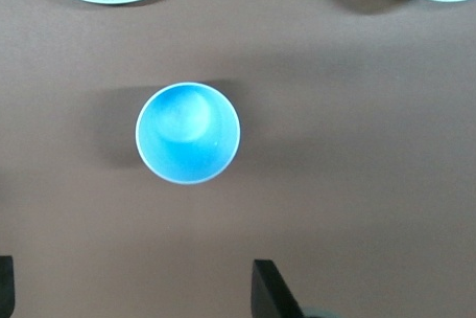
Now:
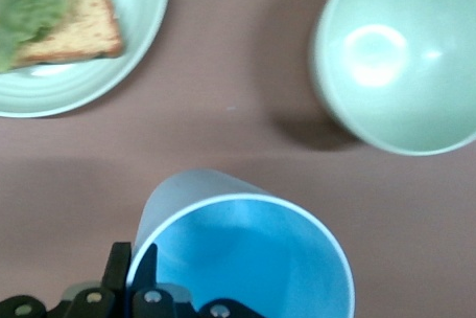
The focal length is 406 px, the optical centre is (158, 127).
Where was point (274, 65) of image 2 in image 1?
out of view
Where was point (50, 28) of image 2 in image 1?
out of view
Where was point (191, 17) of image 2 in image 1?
out of view
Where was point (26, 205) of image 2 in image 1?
[126, 80]
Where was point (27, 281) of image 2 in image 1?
[132, 142]
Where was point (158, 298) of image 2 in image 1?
on the gripper
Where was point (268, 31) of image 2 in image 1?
out of view
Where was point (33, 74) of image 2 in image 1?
out of view
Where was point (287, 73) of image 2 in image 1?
out of view
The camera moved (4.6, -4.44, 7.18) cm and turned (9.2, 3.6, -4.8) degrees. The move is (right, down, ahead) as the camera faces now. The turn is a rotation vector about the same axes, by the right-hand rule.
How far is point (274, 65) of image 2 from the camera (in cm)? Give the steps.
Match in image 1: out of view, so can't triangulate
Estimated depth ≈ 30.6 cm
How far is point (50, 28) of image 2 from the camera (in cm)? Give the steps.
Match in image 1: out of view, so can't triangulate
Estimated depth ≈ 27.1 cm
